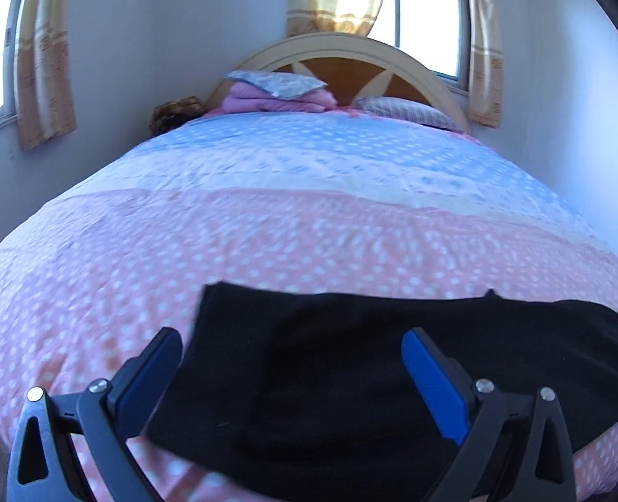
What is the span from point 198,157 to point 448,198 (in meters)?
0.516

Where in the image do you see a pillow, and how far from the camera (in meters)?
[402, 110], 1.287 meters

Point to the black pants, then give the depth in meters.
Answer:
[342,374], 0.149 meters

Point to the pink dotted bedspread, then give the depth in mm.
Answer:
[299,240], 287 mm

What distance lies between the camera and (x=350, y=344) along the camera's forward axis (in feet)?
0.537

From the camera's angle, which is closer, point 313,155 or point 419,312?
point 419,312

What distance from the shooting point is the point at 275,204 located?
1.139 feet

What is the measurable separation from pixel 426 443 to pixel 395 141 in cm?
83.3

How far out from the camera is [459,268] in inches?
10.19

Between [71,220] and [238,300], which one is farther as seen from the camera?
[71,220]

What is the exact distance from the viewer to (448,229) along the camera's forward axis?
0.327 meters

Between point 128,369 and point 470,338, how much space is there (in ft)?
0.702

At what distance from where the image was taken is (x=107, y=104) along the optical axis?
3.476 feet

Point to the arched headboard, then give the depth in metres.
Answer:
(342, 52), 1.324 metres

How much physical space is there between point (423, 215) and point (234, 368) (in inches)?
12.74

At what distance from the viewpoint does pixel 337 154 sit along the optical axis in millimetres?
552

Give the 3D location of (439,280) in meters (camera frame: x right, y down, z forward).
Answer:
(0.133, 0.029, 0.246)

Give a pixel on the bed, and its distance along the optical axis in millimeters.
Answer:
(83,287), 188 millimeters

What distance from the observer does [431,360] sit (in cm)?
7.8

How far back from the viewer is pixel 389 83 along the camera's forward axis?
1.421m

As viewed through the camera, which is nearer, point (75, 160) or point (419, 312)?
point (419, 312)

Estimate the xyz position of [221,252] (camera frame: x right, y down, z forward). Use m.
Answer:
(-0.088, 0.001, 0.259)
